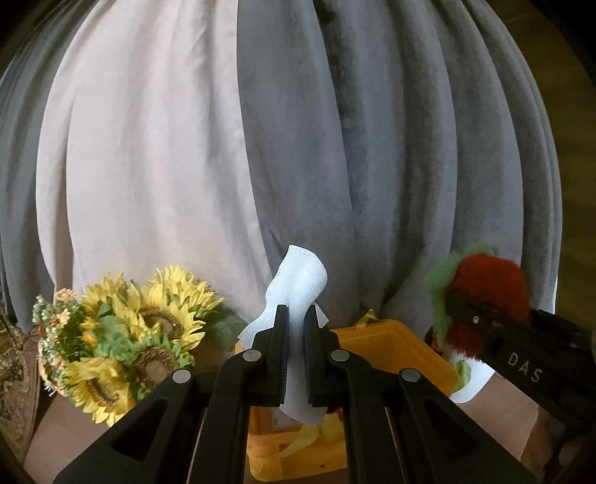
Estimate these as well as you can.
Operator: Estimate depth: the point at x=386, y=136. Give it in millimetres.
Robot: 309
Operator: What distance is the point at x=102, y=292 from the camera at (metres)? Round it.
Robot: 0.20
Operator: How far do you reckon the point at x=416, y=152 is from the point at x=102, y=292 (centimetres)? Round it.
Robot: 50
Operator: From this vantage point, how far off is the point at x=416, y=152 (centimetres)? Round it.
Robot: 32
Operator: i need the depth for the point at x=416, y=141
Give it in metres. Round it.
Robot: 0.31
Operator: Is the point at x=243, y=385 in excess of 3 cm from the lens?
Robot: Yes
